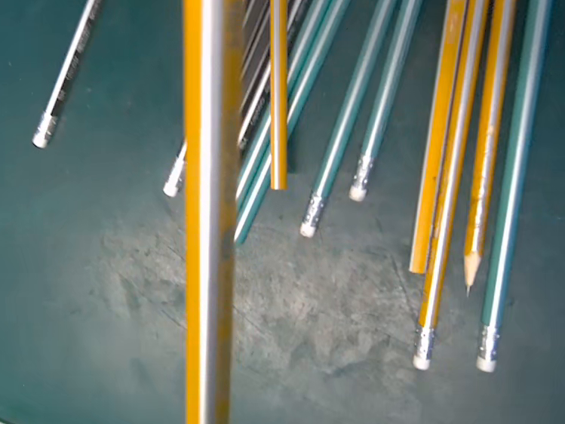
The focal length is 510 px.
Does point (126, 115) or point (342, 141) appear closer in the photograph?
point (342, 141)

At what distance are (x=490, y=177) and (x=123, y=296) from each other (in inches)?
7.40

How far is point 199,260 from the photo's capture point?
0.079m

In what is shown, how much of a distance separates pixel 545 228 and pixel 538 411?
7.3 cm

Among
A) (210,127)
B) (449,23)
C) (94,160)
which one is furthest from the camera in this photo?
(94,160)

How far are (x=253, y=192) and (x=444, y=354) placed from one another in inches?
4.28

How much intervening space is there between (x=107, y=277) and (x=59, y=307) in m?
0.042

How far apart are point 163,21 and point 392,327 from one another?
17.4 cm

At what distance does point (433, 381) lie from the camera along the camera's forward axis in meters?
0.245

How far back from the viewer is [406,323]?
0.798ft

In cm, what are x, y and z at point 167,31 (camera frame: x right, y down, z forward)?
(-5.8, -8.3, 24.5)

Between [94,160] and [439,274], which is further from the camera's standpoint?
[94,160]

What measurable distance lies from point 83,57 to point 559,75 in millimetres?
214

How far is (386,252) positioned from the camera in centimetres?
24.0

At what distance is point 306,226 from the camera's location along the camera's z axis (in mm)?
244

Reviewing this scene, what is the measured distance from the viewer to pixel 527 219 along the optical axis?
226 mm

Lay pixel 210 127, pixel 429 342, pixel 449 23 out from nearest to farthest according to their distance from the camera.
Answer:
pixel 210 127 < pixel 449 23 < pixel 429 342

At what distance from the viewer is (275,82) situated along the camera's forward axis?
0.235 m

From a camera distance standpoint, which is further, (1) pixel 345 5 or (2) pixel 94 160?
(2) pixel 94 160

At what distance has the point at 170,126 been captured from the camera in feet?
0.829

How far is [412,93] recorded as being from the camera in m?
0.228

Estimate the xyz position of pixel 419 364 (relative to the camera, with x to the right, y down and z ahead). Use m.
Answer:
(0.058, 0.064, 0.243)

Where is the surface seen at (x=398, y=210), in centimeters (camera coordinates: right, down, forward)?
(4.8, 0.0, 23.6)
